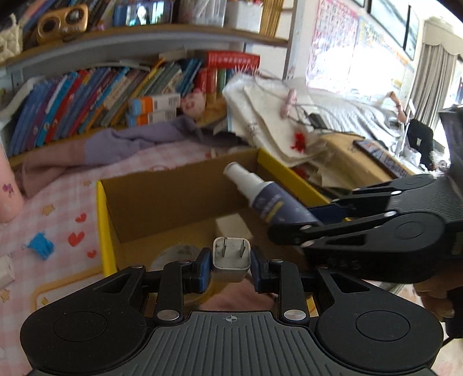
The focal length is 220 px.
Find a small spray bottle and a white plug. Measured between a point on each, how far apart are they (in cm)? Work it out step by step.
Small spray bottle: pixel (272, 202), depth ≈ 18.3 cm
White plug: pixel (230, 252), depth ≈ 13.4 cm
Gap across the image ≈ 4.7 cm
Depth gap = 18.3 − 13.4 = 4.9 cm
Total distance = √(gap across the image² + depth gap²) = √(4.7² + 4.9²) = 6.8 cm
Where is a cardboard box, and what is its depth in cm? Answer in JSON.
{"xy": [148, 213], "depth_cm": 28.1}
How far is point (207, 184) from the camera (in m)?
0.30
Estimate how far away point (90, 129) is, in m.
0.51
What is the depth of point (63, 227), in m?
0.29
